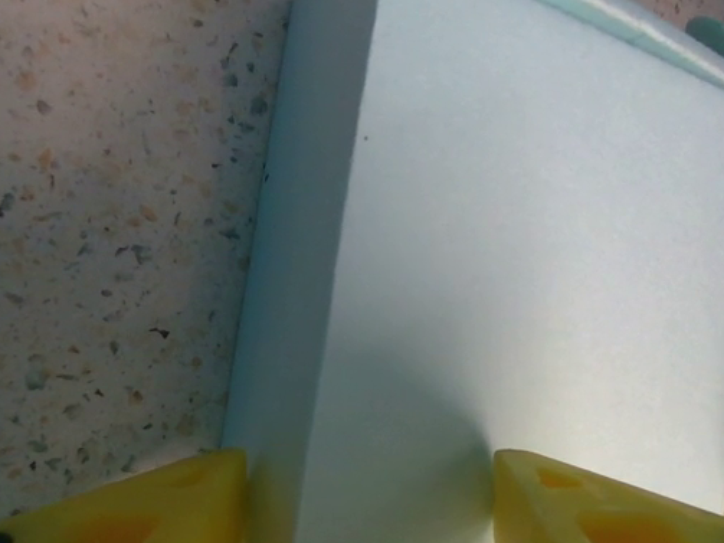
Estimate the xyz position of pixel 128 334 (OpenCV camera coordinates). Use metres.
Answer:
(-0.043, 0.012, 0.102)

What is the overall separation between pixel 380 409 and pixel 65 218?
63 mm

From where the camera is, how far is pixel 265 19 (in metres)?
0.110

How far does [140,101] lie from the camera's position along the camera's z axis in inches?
3.95

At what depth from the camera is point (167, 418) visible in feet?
0.350

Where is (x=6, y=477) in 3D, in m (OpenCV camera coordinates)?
(-0.061, 0.035, 0.094)

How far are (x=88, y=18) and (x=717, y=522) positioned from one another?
11.9 cm

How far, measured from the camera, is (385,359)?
0.265 ft

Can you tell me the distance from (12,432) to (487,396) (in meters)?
0.080

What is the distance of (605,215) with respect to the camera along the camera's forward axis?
9.9cm

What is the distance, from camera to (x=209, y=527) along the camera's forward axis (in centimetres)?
7.1

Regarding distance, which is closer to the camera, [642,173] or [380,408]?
[380,408]

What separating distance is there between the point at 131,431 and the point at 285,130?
63 millimetres

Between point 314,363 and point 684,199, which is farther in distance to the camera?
point 684,199

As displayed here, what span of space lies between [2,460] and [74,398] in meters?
0.015

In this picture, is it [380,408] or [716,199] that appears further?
[716,199]

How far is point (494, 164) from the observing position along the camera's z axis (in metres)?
0.087

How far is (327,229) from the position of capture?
0.262 feet

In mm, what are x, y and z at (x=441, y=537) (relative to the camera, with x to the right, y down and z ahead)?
(12, 42, 88)

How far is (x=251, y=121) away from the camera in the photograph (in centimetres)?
11.0

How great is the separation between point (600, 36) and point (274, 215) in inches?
2.52
